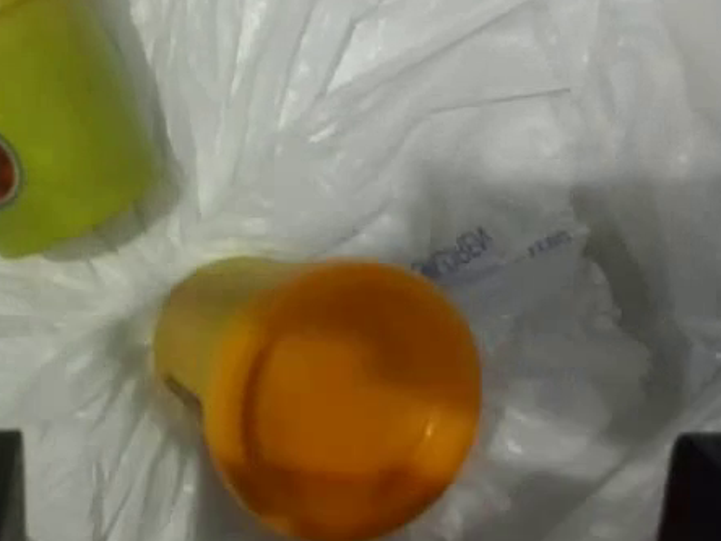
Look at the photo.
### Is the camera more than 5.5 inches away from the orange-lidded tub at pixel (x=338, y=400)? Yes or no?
yes

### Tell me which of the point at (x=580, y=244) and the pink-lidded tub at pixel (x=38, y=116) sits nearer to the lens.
the pink-lidded tub at pixel (x=38, y=116)

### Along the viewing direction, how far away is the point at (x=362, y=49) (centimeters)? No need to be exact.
25 centimeters

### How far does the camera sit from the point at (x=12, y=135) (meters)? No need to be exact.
0.21 meters

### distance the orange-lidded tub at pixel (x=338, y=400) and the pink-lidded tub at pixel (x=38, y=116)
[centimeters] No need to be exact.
7 centimeters

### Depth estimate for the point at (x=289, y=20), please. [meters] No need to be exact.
0.25 meters

